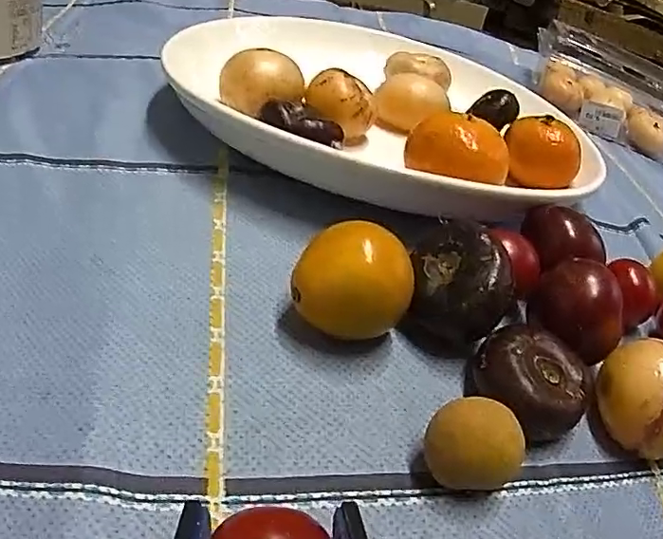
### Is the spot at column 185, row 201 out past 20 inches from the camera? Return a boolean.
false

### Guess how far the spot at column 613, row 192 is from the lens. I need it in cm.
That's 37.7 centimeters.

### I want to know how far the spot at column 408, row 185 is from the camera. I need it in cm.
The camera is 22.7 centimeters from the spot at column 408, row 185.

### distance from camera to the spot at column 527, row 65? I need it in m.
Its depth is about 0.610 meters.

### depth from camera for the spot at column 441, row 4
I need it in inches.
The camera is 52.0 inches from the spot at column 441, row 4.

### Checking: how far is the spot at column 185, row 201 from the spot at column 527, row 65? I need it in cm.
My estimate is 50.7 centimeters.

